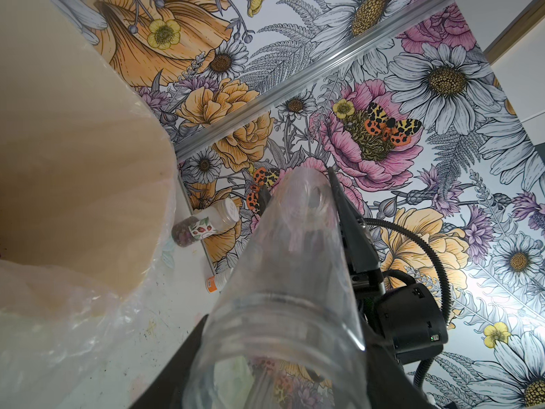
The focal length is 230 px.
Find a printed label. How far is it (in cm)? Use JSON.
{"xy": [202, 229], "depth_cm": 57.4}
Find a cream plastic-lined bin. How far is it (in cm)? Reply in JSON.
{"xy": [70, 164], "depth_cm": 24.1}
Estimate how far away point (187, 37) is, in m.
0.460
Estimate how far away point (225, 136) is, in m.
0.794
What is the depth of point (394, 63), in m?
0.687
